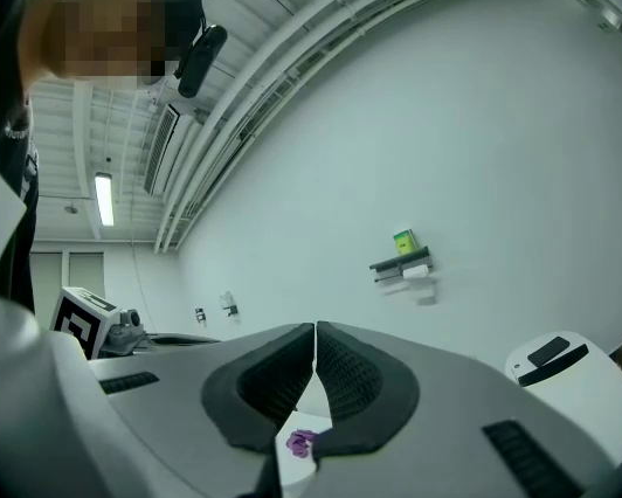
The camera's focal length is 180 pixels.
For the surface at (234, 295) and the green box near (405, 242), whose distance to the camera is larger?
surface at (234, 295)

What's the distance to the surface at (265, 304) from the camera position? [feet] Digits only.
5.0

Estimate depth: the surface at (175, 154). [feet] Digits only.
4.8

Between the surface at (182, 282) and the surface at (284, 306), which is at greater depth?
surface at (182, 282)

